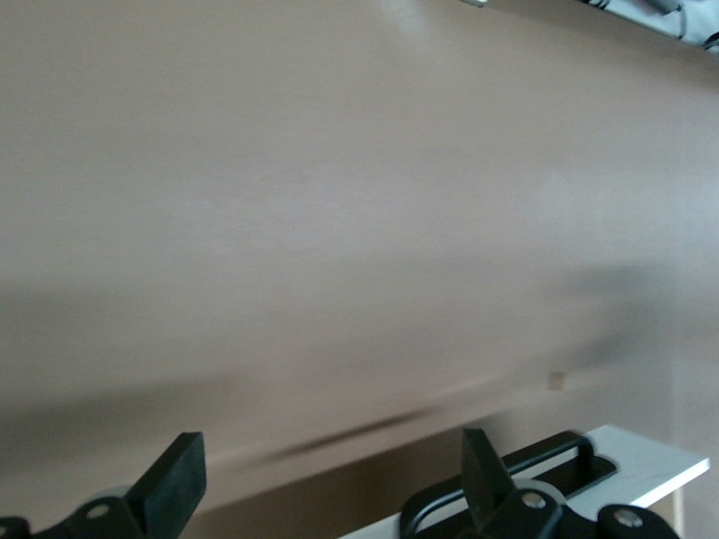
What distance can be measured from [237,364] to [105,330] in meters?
0.10

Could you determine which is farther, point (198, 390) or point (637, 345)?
point (637, 345)

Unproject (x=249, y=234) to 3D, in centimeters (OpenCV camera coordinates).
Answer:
(-8.8, -3.1, 33.9)

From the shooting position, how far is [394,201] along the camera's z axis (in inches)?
15.76

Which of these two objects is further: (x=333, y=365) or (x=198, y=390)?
(x=333, y=365)

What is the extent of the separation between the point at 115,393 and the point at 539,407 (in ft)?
1.48

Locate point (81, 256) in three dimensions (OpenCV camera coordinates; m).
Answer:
(-0.186, -0.012, 0.285)

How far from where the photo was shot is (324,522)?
0.39 metres

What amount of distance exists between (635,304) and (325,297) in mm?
469

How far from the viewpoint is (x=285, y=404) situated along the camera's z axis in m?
0.36

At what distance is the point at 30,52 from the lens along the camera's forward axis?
26.5 cm

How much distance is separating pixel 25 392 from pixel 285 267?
0.625 ft

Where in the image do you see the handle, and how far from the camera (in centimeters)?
(539,459), 33.7 centimeters

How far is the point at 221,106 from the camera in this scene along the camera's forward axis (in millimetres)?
321

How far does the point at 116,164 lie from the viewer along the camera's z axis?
29.1 cm

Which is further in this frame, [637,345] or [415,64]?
[637,345]

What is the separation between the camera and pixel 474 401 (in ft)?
1.54

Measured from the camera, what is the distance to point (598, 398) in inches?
22.62
